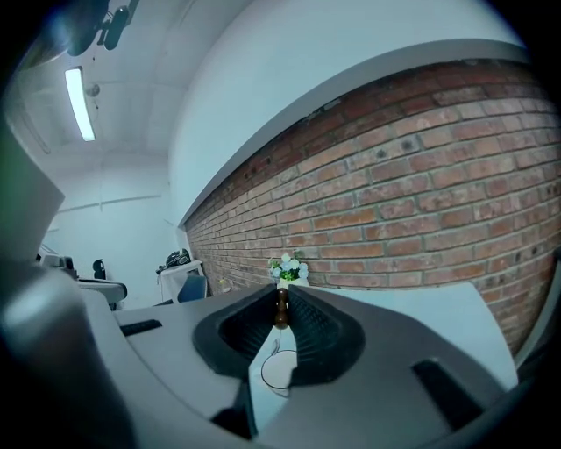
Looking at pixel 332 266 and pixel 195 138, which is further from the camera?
pixel 195 138

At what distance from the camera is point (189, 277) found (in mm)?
890

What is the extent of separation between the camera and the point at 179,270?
4.945 feet

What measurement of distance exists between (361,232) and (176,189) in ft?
7.452

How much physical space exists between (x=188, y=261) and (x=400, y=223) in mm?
2434

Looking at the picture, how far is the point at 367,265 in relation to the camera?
0.394 m

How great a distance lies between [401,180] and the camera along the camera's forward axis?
11.62 inches

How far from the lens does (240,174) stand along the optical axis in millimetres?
770

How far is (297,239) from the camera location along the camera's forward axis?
1.878 feet

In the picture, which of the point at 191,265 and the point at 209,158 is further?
the point at 191,265

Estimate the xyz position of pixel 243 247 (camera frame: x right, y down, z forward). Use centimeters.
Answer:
(-26.0, 17.9, 88.1)

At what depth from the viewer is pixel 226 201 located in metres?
0.930

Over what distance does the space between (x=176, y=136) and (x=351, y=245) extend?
246.7 cm

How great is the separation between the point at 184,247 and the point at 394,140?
3048mm

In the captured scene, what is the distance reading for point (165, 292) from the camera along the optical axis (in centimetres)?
177.7

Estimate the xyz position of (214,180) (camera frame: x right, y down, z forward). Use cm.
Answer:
(-42.8, -26.6, 77.5)

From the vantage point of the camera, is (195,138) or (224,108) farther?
(195,138)

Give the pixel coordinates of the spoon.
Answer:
(281, 309)
